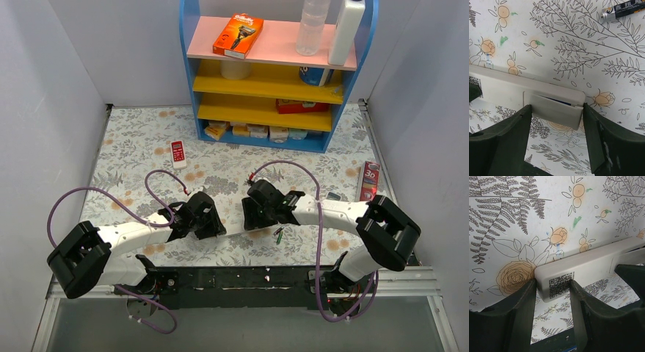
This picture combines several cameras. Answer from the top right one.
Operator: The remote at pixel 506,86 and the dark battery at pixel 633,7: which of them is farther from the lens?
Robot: The remote.
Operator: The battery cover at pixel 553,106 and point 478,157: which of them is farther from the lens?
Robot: The battery cover at pixel 553,106.
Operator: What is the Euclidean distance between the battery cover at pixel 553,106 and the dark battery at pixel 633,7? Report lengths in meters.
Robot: Roughly 0.104 meters.
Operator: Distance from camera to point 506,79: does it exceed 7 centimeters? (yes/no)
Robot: Yes.
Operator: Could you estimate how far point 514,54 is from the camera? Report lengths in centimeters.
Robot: Roughly 15.7 centimeters.
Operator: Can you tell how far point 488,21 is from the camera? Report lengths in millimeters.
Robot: Roughly 151 millimeters.
